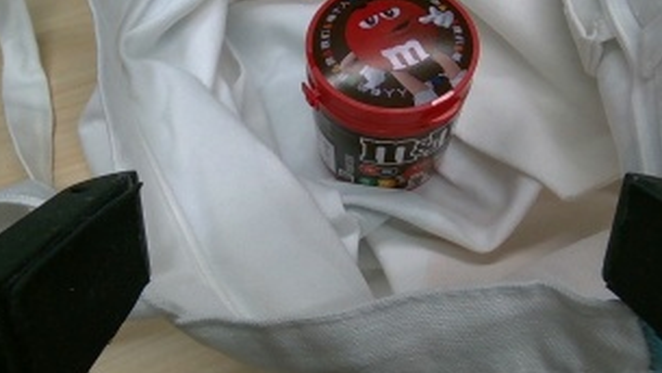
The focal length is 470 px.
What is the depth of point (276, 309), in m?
0.151
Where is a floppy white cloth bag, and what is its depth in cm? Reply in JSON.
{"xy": [417, 302], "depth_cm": 11.3}
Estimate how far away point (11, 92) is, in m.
0.275
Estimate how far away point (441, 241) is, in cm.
20.1
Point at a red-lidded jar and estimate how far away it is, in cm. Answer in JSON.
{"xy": [391, 33], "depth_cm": 17.2}
